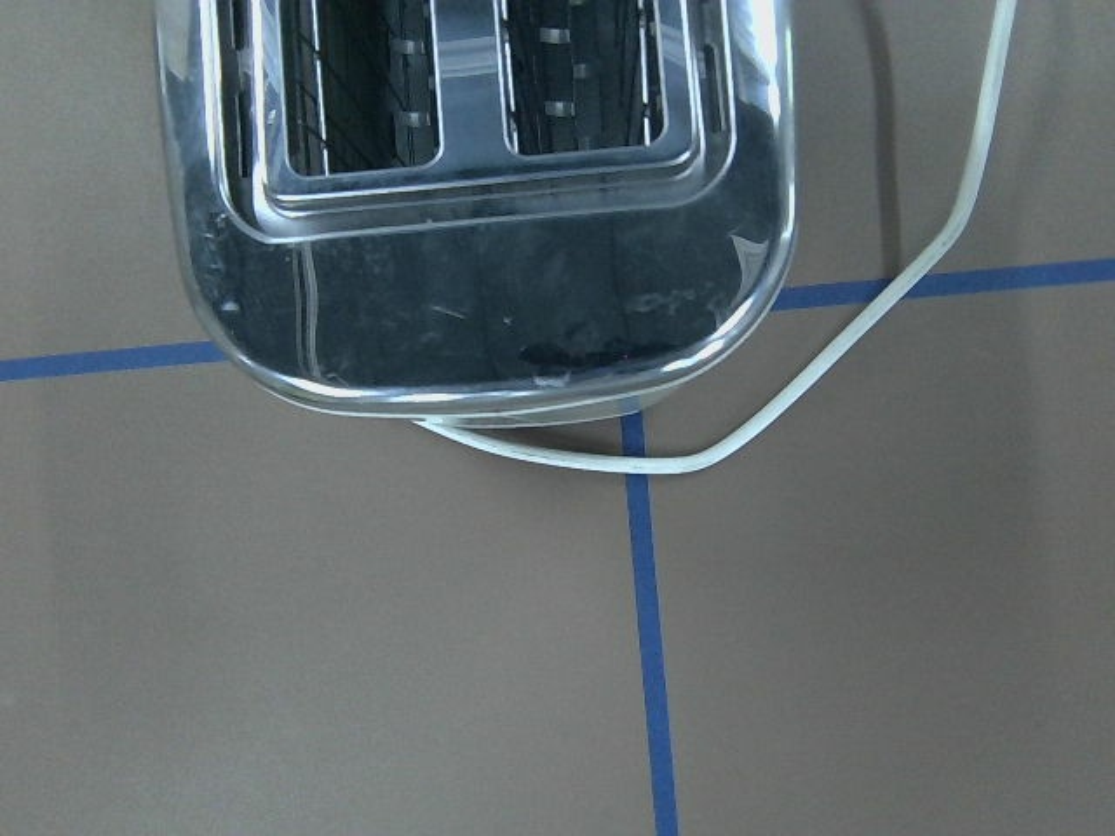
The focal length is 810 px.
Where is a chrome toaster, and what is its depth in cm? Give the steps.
Position in the image: (473, 194)
Endpoints: (176, 233), (795, 233)
Span in the image = 795 - 176 = 619 px
Physical span ~ 15.0 cm
Depth = focal length * physical span / span in the image = 810 * 15.0 / 619 = 19.6 cm
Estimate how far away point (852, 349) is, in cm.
36.8
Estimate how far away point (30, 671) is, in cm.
38.9
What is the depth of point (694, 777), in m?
0.367
